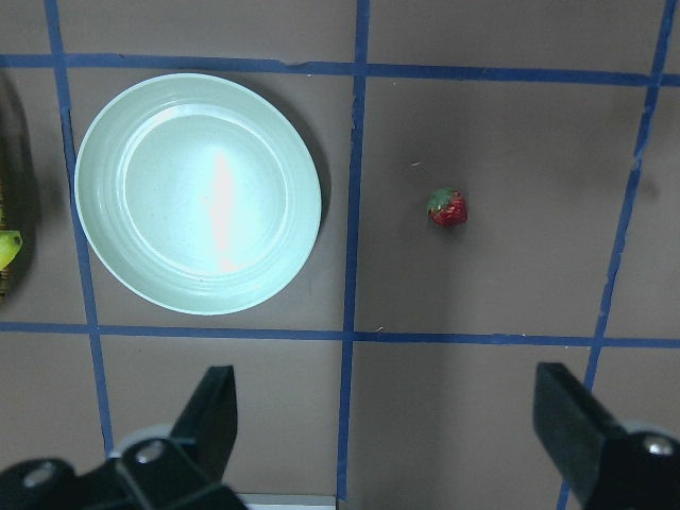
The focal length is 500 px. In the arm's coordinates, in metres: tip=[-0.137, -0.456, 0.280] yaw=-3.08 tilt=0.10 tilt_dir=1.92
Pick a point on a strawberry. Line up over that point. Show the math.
Strawberry: at (448, 207)
Going straight down, the gripper lands at: (359, 201)
Offset right in the picture: about 0.072 m
Offset up in the picture: about -0.001 m
Picture right, in the arm's axes = (cos(yaw), sin(yaw)) = (cos(-3.08), sin(-3.08)) = (-0.998, -0.062)
Picture up, in the arm's axes = (-sin(yaw), cos(yaw)) = (0.062, -0.998)
Move = offset right * picture right + offset up * picture up = 0.072 * (-0.998, -0.062) + (-0.001) * (0.062, -0.998) = (-0.072, -0.003) m
Target = tip + move = (-0.137, -0.456) + (-0.072, -0.003) = (-0.209, -0.459) m
Length of the move = sqrt((-0.072)^2 + (-0.003)^2) = 0.072 m
Lined up already (within 0.02 m)? 0.072 >= 0.02, so no
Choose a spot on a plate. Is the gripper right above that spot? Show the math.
Plate: at (198, 191)
Going straight down, the gripper lands at: (359, 201)
Offset right in the picture: about -0.137 m
Offset up in the picture: about 0.012 m
Picture right, in the arm's axes = (cos(yaw), sin(yaw)) = (cos(-3.08), sin(-3.08)) = (-0.998, -0.062)
Picture up, in the arm's axes = (-sin(yaw), cos(yaw)) = (0.062, -0.998)
Move = offset right * picture right + offset up * picture up = -0.137 * (-0.998, -0.062) + 0.012 * (0.062, -0.998) = (0.137, -0.003) m
Target = tip + move = (-0.137, -0.456) + (0.137, -0.003) = (0.000, -0.459) m
Length of the move = sqrt(0.137^2 + (-0.003)^2) = 0.137 m
Lined up (within 0.02 m)? 0.137 >= 0.02, so no
